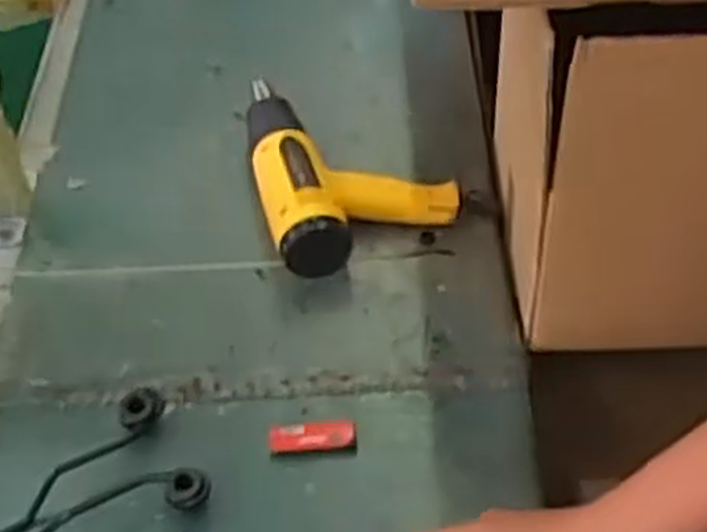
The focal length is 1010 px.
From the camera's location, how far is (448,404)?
35.06 inches

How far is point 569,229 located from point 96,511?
1.480 ft

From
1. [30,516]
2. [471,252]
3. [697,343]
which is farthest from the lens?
[471,252]

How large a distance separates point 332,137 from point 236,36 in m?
0.209

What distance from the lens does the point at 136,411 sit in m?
0.893

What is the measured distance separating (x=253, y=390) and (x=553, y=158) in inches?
14.09

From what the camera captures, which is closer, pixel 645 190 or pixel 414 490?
pixel 645 190

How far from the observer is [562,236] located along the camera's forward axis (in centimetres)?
80.1

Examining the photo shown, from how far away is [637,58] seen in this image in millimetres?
696

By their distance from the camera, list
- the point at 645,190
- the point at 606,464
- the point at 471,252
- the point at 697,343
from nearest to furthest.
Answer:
the point at 645,190 < the point at 697,343 < the point at 471,252 < the point at 606,464

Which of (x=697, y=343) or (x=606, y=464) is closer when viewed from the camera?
(x=697, y=343)

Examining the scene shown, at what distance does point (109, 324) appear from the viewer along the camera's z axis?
943mm

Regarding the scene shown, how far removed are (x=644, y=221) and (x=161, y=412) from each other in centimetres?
45.3

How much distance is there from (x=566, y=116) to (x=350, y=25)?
0.586 metres

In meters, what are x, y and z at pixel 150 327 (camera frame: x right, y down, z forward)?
(-0.191, 0.057, 0.954)

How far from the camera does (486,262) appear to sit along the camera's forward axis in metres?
1.017

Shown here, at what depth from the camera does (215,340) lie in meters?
0.960

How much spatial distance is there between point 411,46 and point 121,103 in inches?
14.20

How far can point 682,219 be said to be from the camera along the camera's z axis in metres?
0.769

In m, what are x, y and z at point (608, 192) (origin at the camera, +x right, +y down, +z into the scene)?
(0.192, -0.055, 0.762)

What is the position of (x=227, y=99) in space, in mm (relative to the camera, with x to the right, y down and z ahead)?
(-149, -197, 1177)

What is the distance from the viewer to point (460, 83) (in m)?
1.187

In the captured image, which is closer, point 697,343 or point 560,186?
point 560,186
